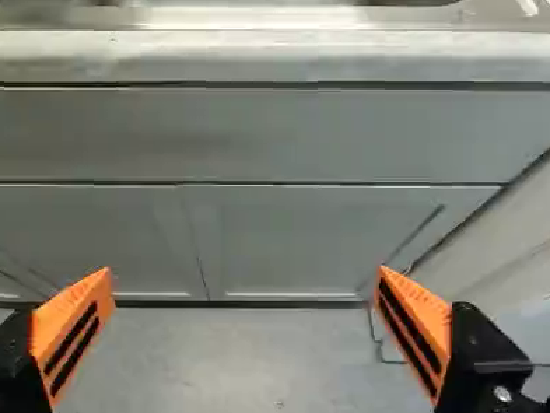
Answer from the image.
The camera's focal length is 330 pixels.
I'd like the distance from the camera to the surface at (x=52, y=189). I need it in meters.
0.437

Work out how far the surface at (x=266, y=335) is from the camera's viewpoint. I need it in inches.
39.6

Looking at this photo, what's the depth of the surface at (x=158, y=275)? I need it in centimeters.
75.2

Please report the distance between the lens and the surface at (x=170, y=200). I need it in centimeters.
48.0

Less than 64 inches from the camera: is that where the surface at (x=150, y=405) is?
Yes

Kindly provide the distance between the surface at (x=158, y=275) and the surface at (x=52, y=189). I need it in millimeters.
366

